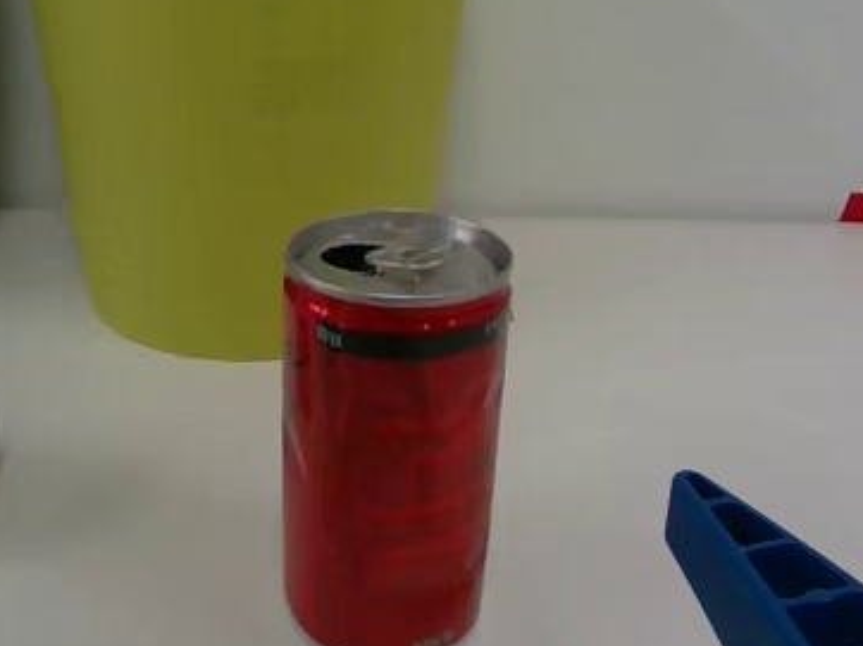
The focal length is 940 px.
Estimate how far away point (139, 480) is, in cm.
30.8
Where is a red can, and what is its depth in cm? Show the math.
Position in the image: (396, 439)
Edges: (283, 437), (498, 442)
Apparent size = sqrt((498 - 283)^2 + (442 - 437)^2) = 215 px
True size: about 5.1 cm
Depth = focal length * true size / apparent size = 940 * 5.1 / 215 = 22.3 cm
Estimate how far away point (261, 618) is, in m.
0.251
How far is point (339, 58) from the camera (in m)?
0.340
